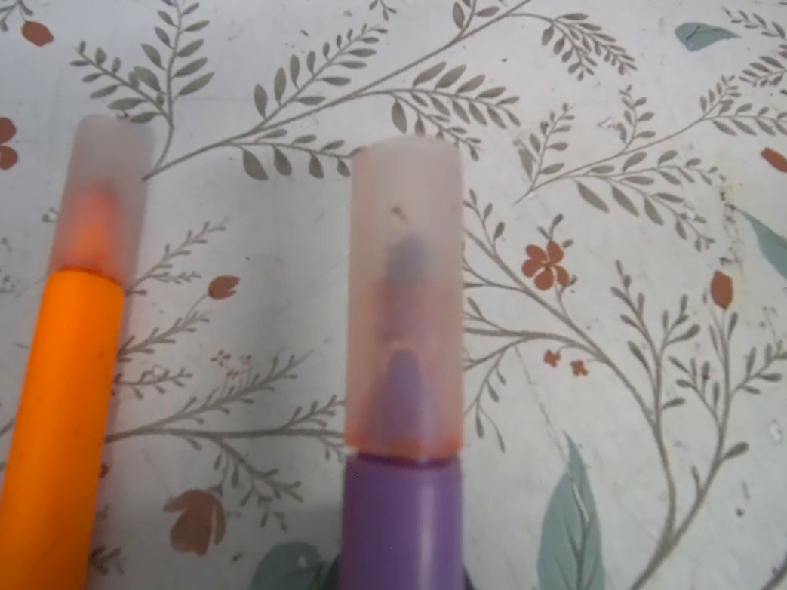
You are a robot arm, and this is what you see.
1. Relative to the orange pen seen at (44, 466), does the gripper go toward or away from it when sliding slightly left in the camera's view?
toward
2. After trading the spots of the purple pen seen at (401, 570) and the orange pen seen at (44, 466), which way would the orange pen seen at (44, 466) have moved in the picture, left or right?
right
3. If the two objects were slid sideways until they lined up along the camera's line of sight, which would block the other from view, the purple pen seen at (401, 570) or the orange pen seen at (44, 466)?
the purple pen
